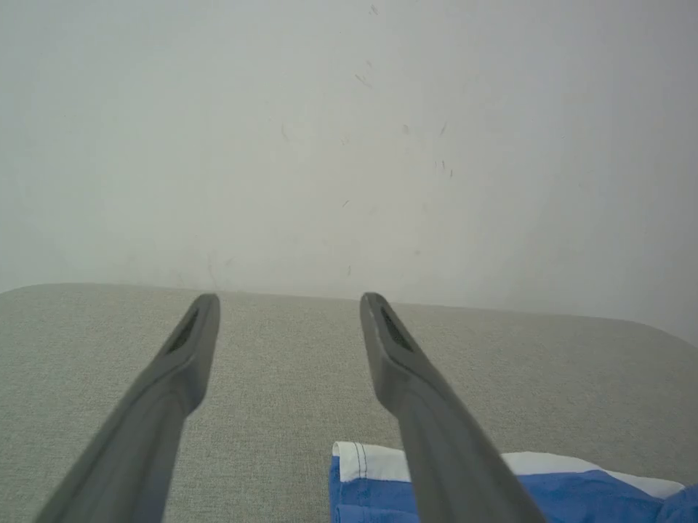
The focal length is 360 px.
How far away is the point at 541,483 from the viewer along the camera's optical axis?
27.2 centimetres

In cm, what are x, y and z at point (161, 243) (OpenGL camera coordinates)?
(-33.9, 3.2, -61.4)

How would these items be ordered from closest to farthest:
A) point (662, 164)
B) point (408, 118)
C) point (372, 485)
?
point (372, 485) → point (408, 118) → point (662, 164)

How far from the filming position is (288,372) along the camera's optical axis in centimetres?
34.6

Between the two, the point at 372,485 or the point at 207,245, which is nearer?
the point at 372,485

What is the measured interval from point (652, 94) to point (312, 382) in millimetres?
772

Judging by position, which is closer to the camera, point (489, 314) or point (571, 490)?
point (571, 490)

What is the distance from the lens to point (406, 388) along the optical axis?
0.249 ft

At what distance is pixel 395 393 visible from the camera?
0.08 metres

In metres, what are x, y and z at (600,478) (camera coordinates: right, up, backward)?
(0.184, -0.159, -0.283)

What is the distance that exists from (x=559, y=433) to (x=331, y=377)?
20.2cm

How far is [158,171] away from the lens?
56.5 cm

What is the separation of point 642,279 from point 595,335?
399 millimetres

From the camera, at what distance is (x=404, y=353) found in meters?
0.08

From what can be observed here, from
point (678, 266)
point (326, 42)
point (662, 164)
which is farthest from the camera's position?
point (678, 266)

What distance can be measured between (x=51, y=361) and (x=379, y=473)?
31.2 centimetres

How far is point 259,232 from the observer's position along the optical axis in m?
0.64

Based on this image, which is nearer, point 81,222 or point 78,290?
point 78,290

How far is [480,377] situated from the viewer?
393 millimetres

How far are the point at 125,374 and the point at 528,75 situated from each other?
0.71m

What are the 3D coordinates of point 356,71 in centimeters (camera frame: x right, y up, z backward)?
(1.2, 30.0, -56.4)

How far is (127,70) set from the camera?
19.61 inches

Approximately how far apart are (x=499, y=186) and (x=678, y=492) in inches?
19.75
